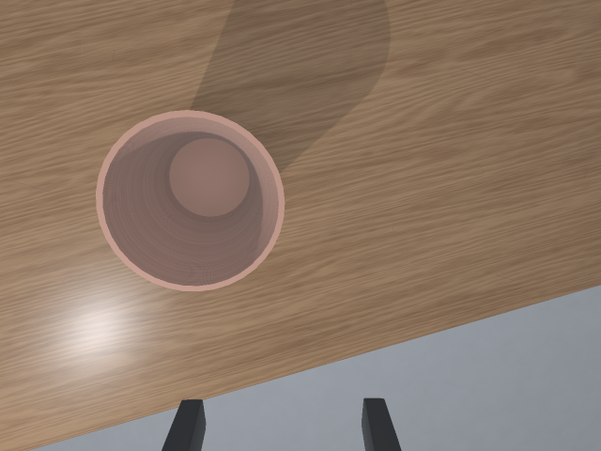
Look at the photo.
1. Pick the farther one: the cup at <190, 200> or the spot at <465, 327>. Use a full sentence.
Seen from the camera, of the cup at <190, 200> and the spot at <465, 327> the further one is the spot at <465, 327>.
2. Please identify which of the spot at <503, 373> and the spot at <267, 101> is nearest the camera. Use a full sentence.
Depth-wise, of the spot at <503, 373> and the spot at <267, 101>, the nearer is the spot at <267, 101>.
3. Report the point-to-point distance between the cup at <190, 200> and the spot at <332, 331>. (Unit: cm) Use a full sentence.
From the cup at <190, 200> to the spot at <332, 331> it is 15.7 centimetres.
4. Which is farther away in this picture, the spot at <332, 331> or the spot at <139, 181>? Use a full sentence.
Out of the spot at <332, 331> and the spot at <139, 181>, the one further from the camera is the spot at <332, 331>.
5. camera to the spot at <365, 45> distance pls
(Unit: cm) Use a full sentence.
Relative to the camera, the spot at <365, 45> sits at a depth of 30.0 centimetres.
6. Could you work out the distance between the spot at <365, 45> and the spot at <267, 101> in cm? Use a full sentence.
The distance of the spot at <365, 45> from the spot at <267, 101> is about 8.1 centimetres.
